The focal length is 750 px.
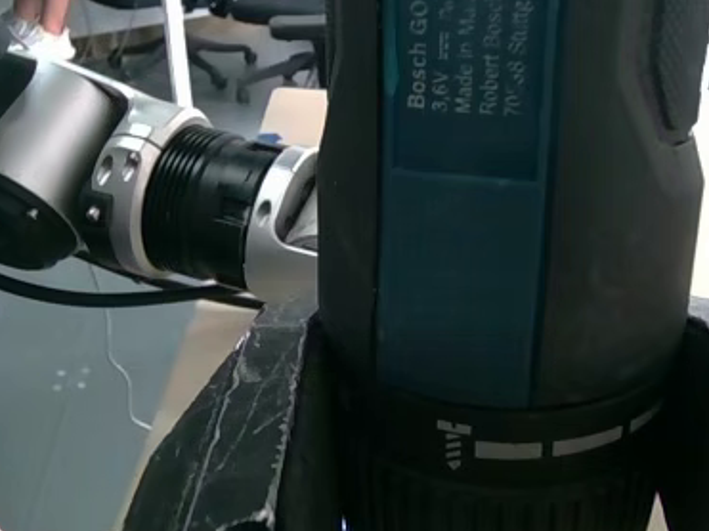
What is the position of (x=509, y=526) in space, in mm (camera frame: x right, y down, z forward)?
(16, 26, 76)

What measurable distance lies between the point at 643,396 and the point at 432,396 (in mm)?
21

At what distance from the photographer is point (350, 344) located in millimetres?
75

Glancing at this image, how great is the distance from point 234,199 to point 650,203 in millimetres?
214

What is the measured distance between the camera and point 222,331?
34.5 cm

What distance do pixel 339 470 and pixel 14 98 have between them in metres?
0.237

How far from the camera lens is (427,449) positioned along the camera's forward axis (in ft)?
0.244

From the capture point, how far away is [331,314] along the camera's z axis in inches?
3.00

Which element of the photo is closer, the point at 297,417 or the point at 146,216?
the point at 297,417

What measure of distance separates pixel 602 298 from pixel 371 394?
2.4 cm

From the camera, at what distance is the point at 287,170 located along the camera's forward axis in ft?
0.866

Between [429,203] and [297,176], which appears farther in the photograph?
[297,176]

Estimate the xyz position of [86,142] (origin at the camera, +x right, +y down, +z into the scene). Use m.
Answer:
(-0.096, -0.045, 0.281)

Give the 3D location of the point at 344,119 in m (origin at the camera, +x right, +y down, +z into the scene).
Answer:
(-0.001, -0.013, 0.067)

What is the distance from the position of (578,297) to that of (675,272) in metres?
0.011

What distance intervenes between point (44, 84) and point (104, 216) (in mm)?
52

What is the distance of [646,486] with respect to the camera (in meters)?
0.081

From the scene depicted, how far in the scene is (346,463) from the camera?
0.272ft

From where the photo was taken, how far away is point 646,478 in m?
0.080

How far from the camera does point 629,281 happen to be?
66 mm

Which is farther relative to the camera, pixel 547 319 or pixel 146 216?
pixel 146 216
